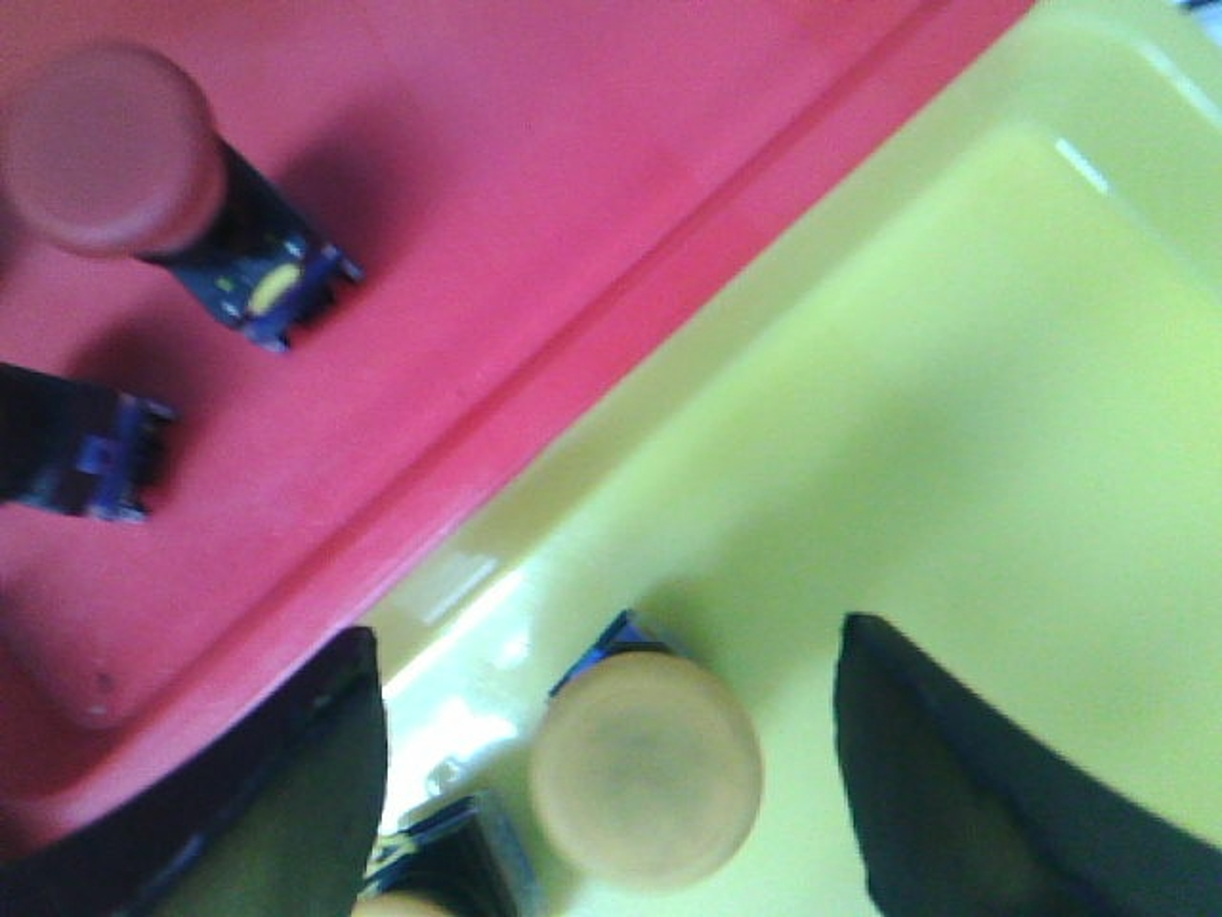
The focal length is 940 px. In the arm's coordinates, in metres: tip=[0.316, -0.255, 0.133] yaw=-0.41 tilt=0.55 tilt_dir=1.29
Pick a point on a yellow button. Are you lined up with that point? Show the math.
Yellow button: pixel (644, 770)
Where the gripper would land: (648, 673)
Error right in the picture ≈ -0.001 m
Error up in the picture ≈ -0.016 m
Picture right, in the arm's axes = (cos(yaw), sin(yaw)) = (cos(-0.41), sin(-0.41)) = (0.917, -0.399)
Picture up, in the arm's axes = (-sin(yaw), cos(yaw)) = (0.399, 0.917)
Move = error right × picture right + error up × picture up = -0.001 × (0.917, -0.399) + (-0.016) × (0.399, 0.917) = (-0.007, -0.014) m
Target = tip + move = (0.316, -0.255) + (-0.007, -0.014) = (0.309, -0.269) m
Distance to move = √((-0.007)² + (-0.014)²) = 0.016 m
Lined up (within 0.02 m)? 0.016 < 0.02, so yes
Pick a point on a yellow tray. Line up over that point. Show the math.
Yellow tray: pixel (955, 421)
Where the gripper would land: (648, 673)
Error right in the picture ≈ 0.072 m
Error up in the picture ≈ 0.054 m
Picture right, in the arm's axes = (cos(yaw), sin(yaw)) = (cos(-0.41), sin(-0.41)) = (0.917, -0.399)
Picture up, in the arm's axes = (-sin(yaw), cos(yaw)) = (0.399, 0.917)
Move = error right × picture right + error up × picture up = 0.072 × (0.917, -0.399) + 0.054 × (0.399, 0.917) = (0.088, 0.021) m
Target = tip + move = (0.316, -0.255) + (0.088, 0.021) = (0.404, -0.234) m
Distance to move = √(0.088² + 0.021²) = 0.090 m
Lined up to begin with (within 0.02 m)? 0.090 ≥ 0.02, so no
